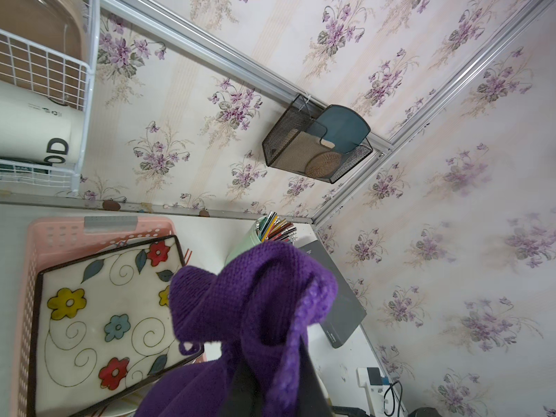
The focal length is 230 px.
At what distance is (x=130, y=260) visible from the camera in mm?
418

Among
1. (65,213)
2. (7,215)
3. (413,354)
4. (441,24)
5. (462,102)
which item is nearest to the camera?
(7,215)

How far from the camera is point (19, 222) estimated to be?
411 mm

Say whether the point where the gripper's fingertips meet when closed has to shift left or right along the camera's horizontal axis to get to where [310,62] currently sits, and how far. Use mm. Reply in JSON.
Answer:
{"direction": "right", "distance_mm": 69}

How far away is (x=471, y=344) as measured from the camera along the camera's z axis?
644 mm

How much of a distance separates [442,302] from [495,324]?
0.12 metres

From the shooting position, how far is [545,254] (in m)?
0.56

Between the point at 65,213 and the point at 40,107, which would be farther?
the point at 65,213

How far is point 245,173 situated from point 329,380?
0.55m

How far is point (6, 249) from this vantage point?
0.38 metres

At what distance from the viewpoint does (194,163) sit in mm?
575

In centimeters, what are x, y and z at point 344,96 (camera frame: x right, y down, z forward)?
(17.3, -27.2, 60.4)

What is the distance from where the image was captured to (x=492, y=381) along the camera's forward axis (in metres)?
0.61

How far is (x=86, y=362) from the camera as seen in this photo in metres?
0.33

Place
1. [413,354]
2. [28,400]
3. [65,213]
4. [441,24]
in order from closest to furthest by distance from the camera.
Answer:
1. [28,400]
2. [65,213]
3. [441,24]
4. [413,354]

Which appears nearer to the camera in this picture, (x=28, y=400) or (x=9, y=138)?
(x=9, y=138)

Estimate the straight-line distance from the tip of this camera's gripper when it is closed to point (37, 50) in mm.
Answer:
332

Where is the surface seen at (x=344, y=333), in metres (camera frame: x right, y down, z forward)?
(0.185, 0.329, 0.659)

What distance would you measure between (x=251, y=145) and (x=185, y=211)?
256 millimetres

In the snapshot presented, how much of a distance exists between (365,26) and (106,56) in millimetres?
484

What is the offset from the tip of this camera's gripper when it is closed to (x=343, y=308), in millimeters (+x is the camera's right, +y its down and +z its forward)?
(199, 234, 617)

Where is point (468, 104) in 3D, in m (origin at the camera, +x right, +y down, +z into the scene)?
(0.558, -0.286, 0.680)

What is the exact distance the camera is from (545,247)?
55.5 cm

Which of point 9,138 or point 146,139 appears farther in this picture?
point 146,139

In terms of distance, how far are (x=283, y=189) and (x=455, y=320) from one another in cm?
62.5

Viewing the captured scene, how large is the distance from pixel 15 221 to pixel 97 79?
276mm

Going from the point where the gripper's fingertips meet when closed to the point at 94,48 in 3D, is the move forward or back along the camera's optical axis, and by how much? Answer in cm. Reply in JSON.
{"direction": "forward", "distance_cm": 14.3}
